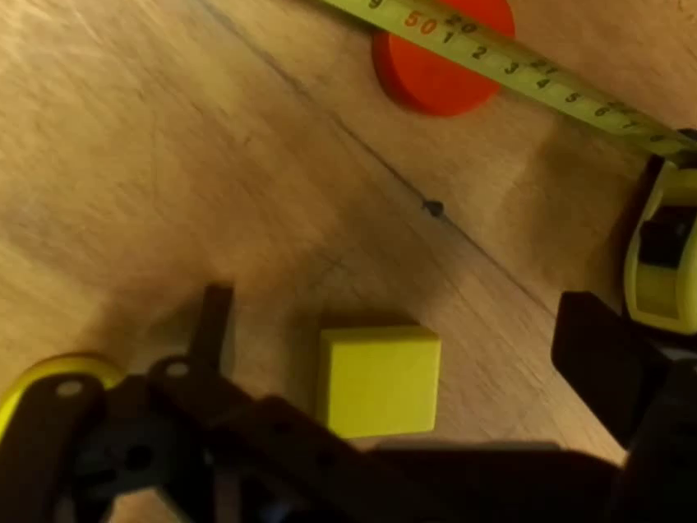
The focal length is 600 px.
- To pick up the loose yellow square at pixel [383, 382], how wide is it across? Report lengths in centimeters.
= 3.3
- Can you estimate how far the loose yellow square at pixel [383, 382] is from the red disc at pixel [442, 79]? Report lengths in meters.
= 0.081
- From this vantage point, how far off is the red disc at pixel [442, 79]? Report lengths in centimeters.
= 15.3
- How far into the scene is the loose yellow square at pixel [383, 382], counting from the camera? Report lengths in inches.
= 6.4
